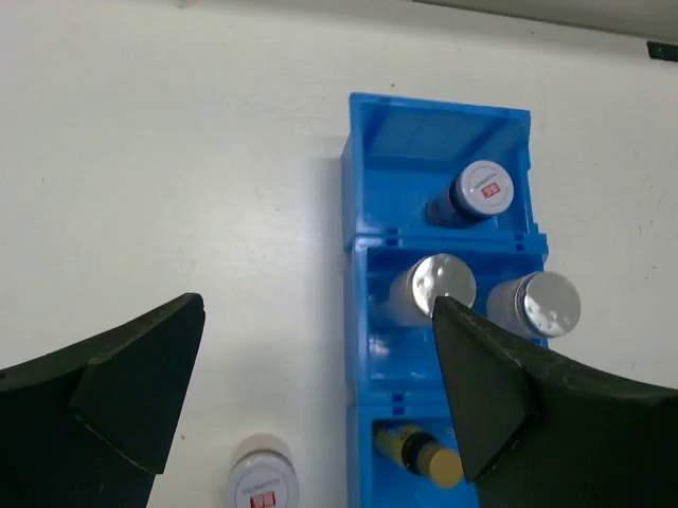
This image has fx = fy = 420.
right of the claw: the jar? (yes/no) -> no
